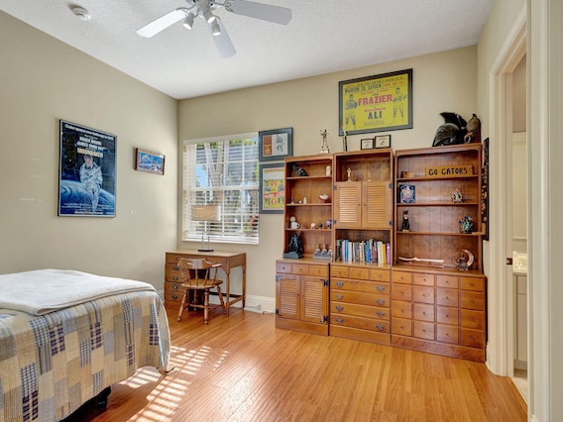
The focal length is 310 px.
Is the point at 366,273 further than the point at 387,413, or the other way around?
the point at 366,273

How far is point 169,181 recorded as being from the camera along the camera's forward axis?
4.55m

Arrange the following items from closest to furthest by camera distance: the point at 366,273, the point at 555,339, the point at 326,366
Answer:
1. the point at 555,339
2. the point at 326,366
3. the point at 366,273

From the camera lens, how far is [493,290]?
2.53m

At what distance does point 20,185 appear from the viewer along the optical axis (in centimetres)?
274

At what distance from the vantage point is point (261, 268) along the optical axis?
162 inches

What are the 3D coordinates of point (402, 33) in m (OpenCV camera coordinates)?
(1.14, -1.68, 2.97)

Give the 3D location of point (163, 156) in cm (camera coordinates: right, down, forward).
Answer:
(-169, -78, 437)

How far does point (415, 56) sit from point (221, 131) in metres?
2.57

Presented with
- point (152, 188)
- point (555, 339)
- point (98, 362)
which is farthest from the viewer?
point (152, 188)

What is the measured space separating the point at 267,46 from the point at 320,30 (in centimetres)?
57

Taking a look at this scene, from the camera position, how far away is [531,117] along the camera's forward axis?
64.7 inches

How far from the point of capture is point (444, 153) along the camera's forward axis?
3.17 metres

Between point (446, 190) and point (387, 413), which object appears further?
point (446, 190)

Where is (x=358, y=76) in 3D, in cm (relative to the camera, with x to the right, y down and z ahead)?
(89, -157, 365)

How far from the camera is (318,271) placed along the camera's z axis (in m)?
3.30

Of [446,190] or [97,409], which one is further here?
[446,190]

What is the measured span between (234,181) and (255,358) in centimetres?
242

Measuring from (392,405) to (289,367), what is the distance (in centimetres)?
82

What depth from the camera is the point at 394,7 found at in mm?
2604

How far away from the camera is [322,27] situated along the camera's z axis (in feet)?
9.34

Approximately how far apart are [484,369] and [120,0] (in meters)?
4.17

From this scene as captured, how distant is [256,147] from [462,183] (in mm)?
2472
